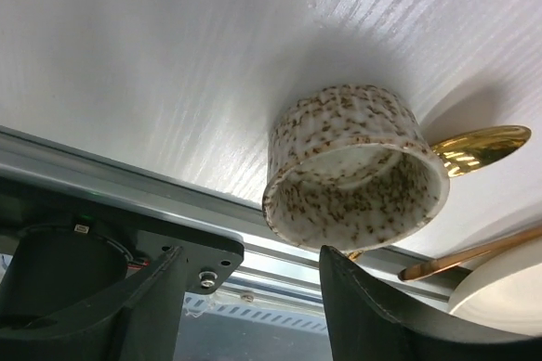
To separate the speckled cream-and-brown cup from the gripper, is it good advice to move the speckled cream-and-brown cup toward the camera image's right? yes
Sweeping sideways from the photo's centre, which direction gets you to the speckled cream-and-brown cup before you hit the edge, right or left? right
